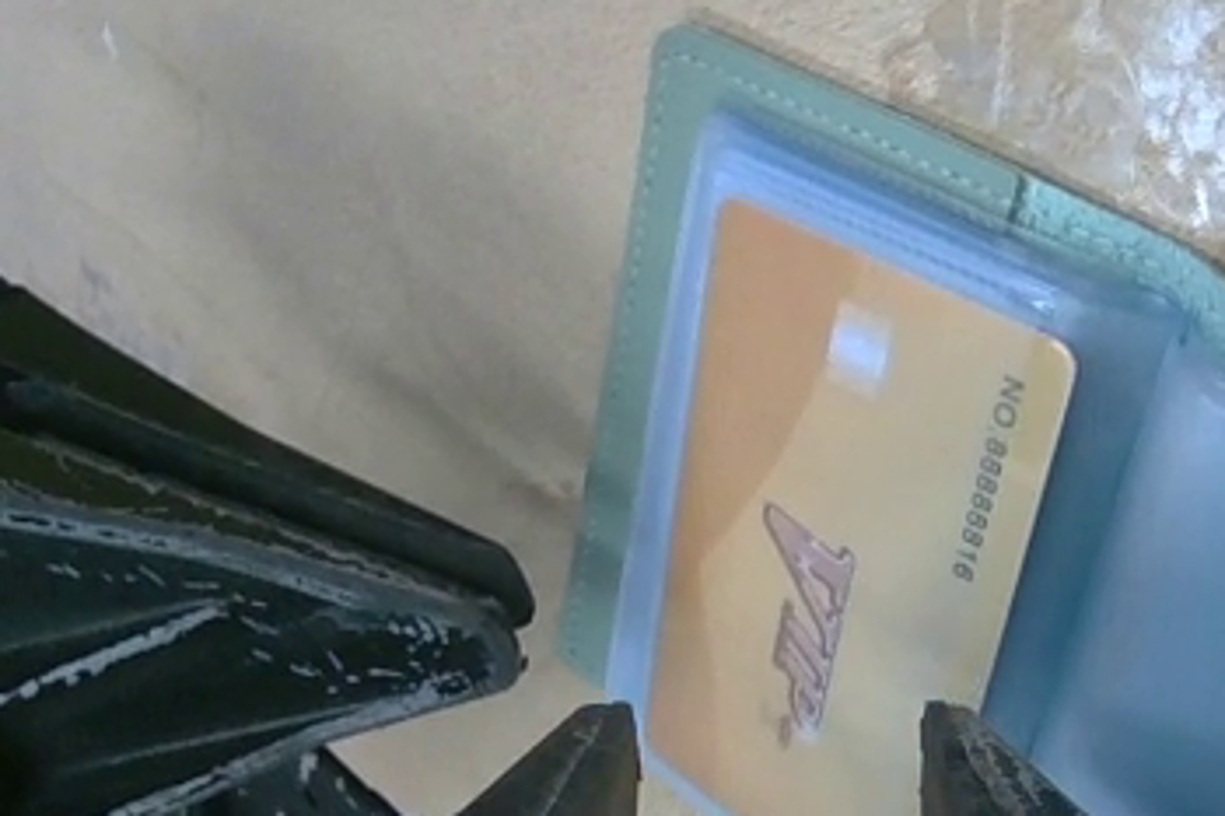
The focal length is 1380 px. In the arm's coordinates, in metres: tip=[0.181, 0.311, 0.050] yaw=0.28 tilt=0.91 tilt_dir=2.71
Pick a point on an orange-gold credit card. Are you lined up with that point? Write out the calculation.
Orange-gold credit card: pixel (876, 418)
Spot straight below the gripper: (912, 674)
Error right in the picture ~ -0.006 m
Error up in the picture ~ 0.031 m
Picture right, in the arm's axes = (cos(yaw), sin(yaw)) = (cos(0.28), sin(0.28)) = (0.961, 0.276)
Picture up, in the arm's axes = (-sin(yaw), cos(yaw)) = (-0.276, 0.961)
Move = error right * picture right + error up * picture up = -0.006 * (0.961, 0.276) + 0.031 * (-0.276, 0.961) = (-0.014, 0.028) m
New position = tip + move = (0.181, 0.311) + (-0.014, 0.028) = (0.167, 0.339) m
Distance to move = sqrt((-0.014)**2 + 0.028**2) = 0.031 m
Lined up (within 0.02 m)? 0.031 >= 0.02, so no
